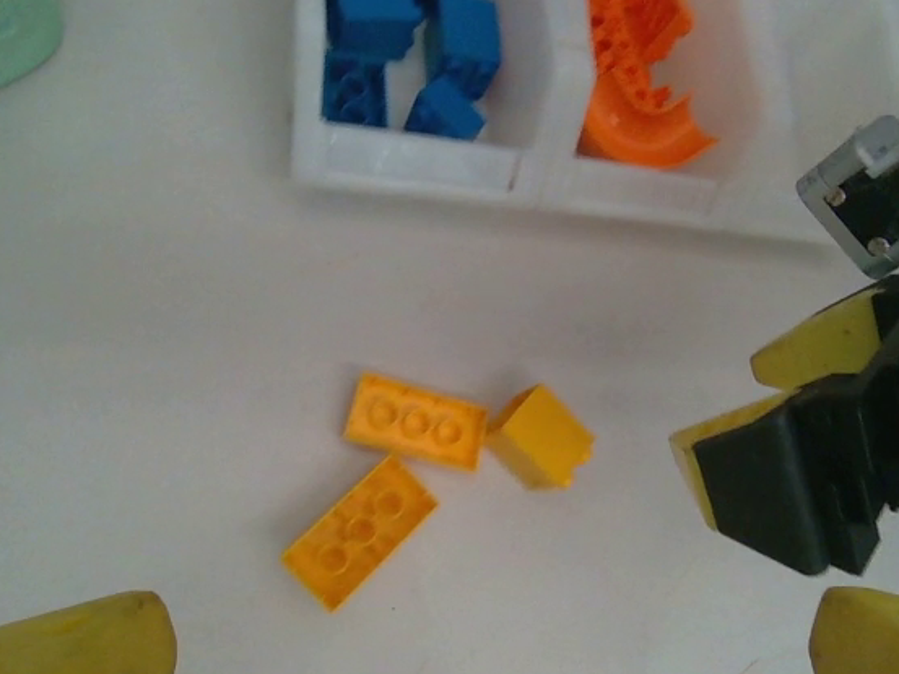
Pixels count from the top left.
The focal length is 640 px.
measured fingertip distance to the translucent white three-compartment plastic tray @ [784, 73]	35.5cm
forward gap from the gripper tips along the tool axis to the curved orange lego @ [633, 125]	29.7cm
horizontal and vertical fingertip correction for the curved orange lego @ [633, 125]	7.8cm right, 5.0cm up
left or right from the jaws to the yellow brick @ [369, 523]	left
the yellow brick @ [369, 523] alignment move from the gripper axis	4.9cm left, 9.6cm down
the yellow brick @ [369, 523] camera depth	26.8cm
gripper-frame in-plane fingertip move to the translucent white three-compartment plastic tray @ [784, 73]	15.8cm right, 7.6cm up
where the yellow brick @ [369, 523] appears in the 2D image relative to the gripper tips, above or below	above
